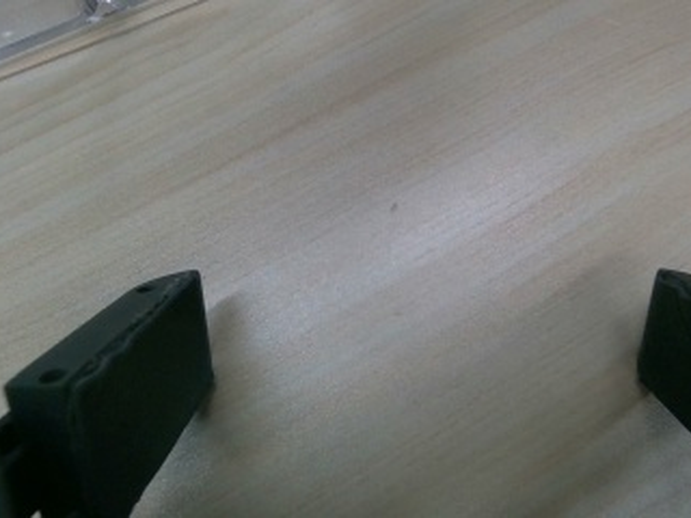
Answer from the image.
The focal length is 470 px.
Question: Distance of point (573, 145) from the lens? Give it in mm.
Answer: Close to 111 mm.

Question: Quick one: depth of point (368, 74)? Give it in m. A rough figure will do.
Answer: I'd estimate 0.12 m.

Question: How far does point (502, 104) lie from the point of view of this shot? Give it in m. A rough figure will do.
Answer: About 0.12 m.

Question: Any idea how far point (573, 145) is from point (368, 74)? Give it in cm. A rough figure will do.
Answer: Around 5 cm, point to point.

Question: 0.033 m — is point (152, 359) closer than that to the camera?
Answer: no

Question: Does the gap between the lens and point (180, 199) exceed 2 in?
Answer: yes

